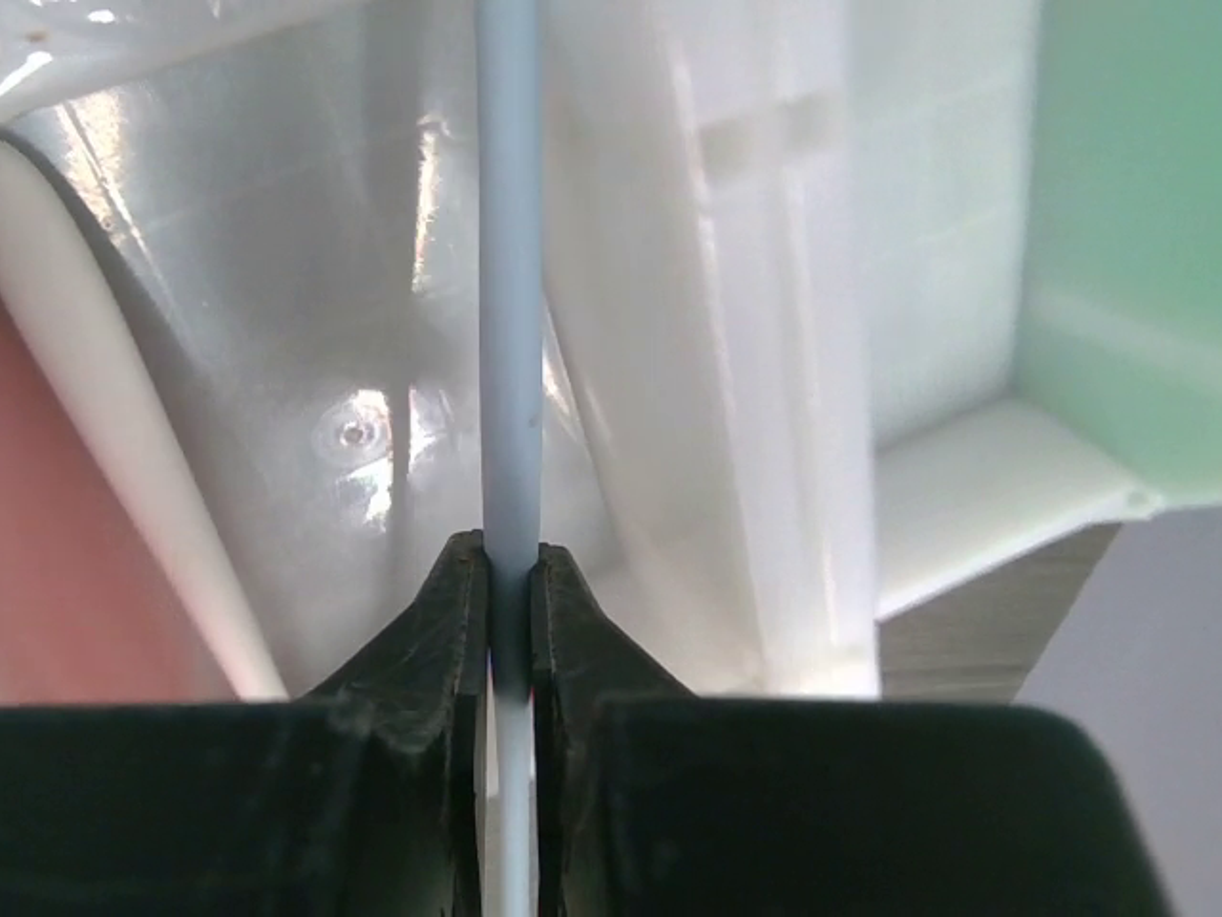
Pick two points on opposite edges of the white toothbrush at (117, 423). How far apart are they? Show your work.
Real size ≈ 1.3 cm
Endpoints: (84, 441), (159, 403)
Size in the image = √((159 − 84)² + (441 − 403)²) = 84 px
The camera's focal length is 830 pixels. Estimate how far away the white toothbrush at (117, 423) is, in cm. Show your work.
Distance from the camera = focal length × real size / size in the image = 830 × 1.3 / 84 = 12.8 cm
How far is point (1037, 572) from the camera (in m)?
0.281
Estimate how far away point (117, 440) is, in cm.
13.9
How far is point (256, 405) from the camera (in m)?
0.167
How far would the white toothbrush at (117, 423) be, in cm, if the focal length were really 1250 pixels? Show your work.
Distance from the camera = focal length × real size / size in the image = 1250 × 1.3 / 84 = 19.3 cm
